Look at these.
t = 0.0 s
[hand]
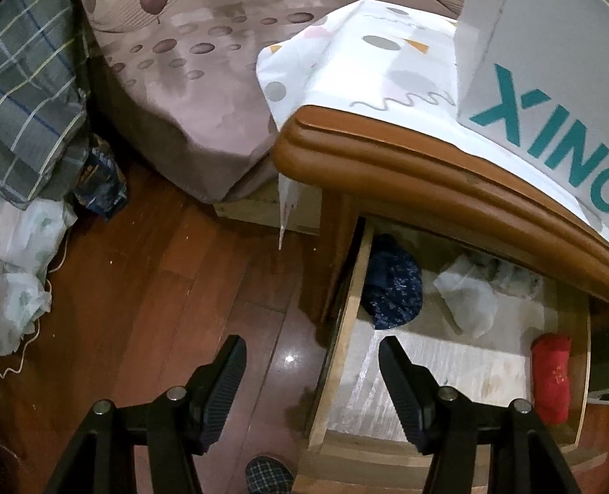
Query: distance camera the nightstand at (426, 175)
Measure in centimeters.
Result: 10.8 cm.
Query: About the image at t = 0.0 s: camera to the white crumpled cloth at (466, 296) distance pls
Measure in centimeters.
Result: 26.7 cm.
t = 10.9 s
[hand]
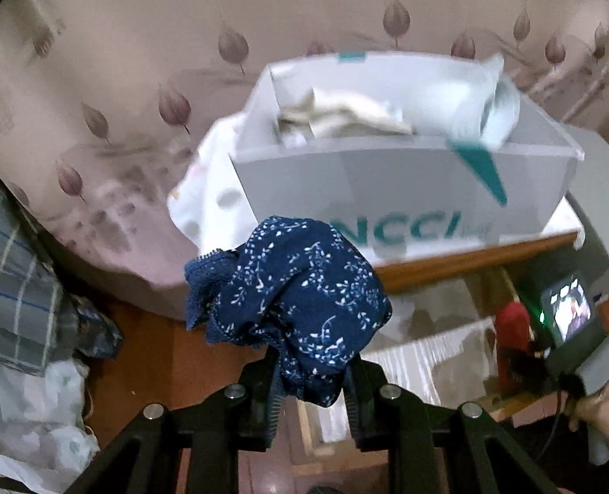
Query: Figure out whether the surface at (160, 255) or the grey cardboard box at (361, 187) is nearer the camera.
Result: The grey cardboard box at (361, 187).
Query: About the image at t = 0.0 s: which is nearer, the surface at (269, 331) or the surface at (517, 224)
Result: The surface at (517, 224).
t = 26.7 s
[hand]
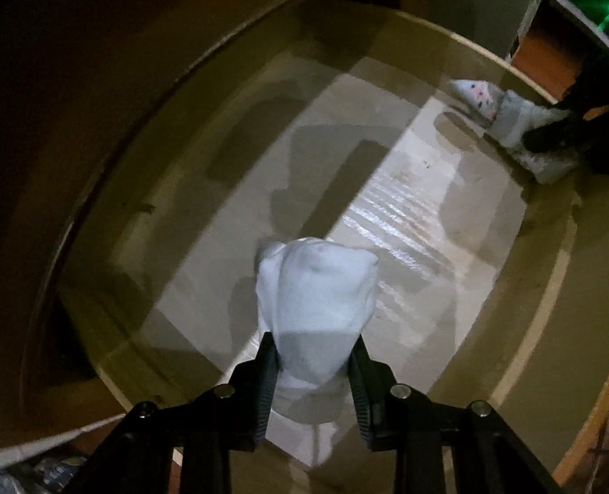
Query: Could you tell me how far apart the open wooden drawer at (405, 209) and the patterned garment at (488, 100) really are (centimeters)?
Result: 12.3 cm.
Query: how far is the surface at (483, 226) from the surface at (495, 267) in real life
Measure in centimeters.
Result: 3.5 cm.
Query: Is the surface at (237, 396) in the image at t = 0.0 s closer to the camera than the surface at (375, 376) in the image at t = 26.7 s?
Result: No.
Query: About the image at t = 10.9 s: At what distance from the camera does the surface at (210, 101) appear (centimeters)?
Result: 45.1 cm.
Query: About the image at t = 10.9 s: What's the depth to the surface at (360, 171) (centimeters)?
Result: 17.7 cm.
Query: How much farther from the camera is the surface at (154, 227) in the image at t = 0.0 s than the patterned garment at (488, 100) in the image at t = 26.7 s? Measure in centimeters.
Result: 51.7 cm.
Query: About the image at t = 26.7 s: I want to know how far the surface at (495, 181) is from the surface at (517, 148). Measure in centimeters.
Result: 4.2 cm.
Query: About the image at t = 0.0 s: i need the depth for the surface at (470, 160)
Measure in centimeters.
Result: 10.5 cm.
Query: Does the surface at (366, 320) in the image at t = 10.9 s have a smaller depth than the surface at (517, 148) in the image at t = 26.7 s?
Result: Yes.
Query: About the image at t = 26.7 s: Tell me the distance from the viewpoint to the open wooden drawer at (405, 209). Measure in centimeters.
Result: 20.6 cm.
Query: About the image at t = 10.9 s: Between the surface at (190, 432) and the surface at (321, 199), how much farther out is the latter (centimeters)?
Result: 14.2 cm.
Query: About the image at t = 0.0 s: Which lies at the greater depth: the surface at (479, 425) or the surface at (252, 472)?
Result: The surface at (252, 472).
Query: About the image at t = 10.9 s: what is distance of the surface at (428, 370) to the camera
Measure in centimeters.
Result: 36.0 cm.
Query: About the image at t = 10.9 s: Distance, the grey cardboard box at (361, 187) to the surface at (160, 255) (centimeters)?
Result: 54.1 cm.
